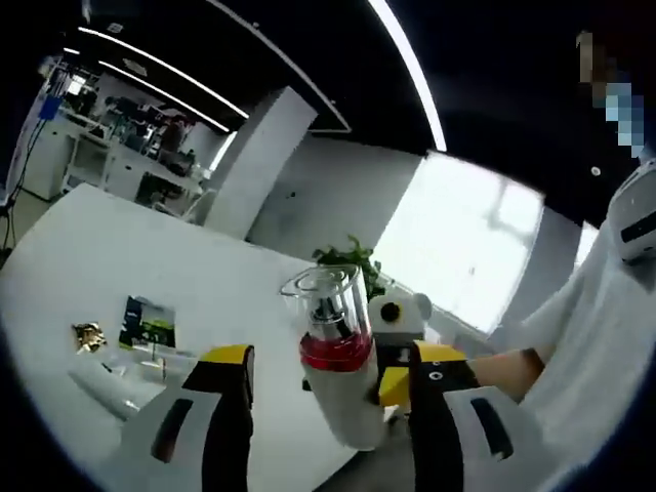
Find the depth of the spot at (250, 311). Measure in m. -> Roughly 0.599 m.
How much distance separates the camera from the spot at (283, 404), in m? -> It's roughly 0.324 m from the lens.
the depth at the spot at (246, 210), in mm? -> Somewhere near 2925 mm.
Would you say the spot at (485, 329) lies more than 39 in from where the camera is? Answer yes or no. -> Yes
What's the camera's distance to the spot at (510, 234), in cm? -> Estimated at 185.8 cm.
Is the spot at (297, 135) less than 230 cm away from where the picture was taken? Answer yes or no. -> No
